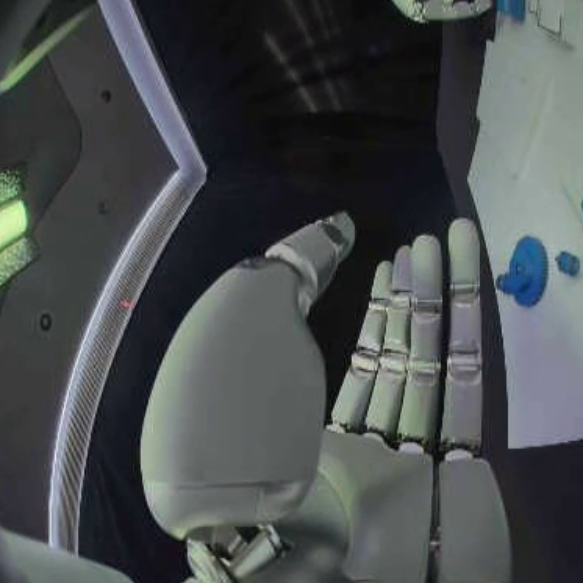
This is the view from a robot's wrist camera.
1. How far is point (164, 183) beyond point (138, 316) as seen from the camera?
0.22 m
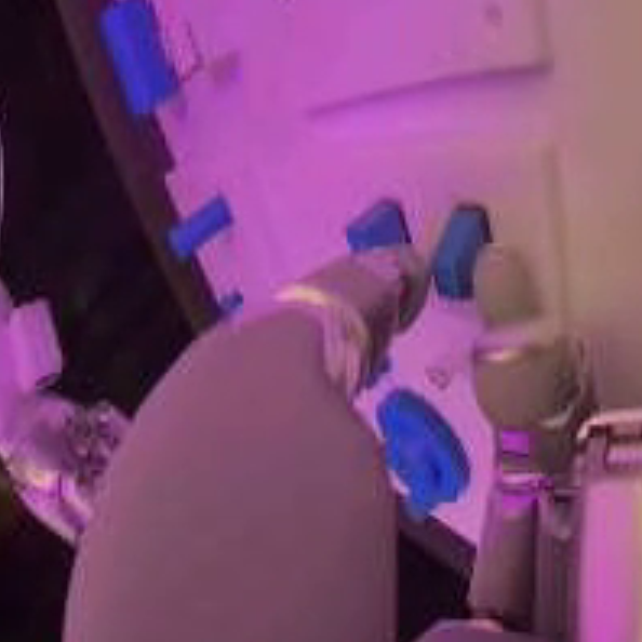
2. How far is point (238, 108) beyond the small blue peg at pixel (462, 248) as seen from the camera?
0.11 m
